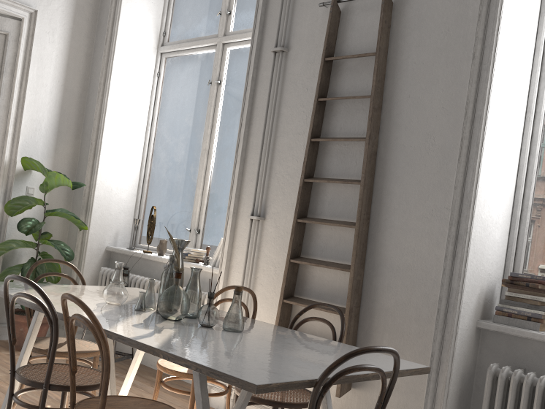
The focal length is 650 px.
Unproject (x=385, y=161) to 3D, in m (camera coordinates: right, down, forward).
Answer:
(0.66, -0.25, 3.81)

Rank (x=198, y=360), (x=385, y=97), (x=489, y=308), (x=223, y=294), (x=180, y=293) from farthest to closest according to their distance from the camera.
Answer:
1. (x=223, y=294)
2. (x=385, y=97)
3. (x=489, y=308)
4. (x=180, y=293)
5. (x=198, y=360)

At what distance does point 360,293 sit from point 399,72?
4.30 feet

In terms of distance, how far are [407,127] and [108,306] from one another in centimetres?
193

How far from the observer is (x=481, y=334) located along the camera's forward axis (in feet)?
11.7

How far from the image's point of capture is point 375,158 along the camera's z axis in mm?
3831

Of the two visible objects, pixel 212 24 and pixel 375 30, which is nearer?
pixel 375 30

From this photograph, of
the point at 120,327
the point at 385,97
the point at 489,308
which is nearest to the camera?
the point at 120,327

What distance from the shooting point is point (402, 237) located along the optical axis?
3.66m

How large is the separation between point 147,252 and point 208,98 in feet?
4.76

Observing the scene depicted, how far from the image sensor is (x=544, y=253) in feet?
11.9

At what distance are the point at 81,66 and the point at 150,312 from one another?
3.62m

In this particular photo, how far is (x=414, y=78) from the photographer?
3.75 metres

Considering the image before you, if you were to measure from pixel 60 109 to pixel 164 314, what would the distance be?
3557 mm

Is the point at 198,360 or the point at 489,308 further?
the point at 489,308

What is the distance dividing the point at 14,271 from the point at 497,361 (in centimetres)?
400

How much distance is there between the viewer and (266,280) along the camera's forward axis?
4318 millimetres

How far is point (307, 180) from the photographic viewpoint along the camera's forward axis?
160 inches

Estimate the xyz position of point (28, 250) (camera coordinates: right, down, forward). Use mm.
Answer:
(-2213, 422, 5838)

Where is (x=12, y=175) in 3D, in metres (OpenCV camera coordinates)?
(-2.28, -0.25, 5.65)

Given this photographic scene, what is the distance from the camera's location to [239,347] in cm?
262

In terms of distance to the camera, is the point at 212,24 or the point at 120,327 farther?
the point at 212,24

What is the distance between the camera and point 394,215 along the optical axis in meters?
3.72
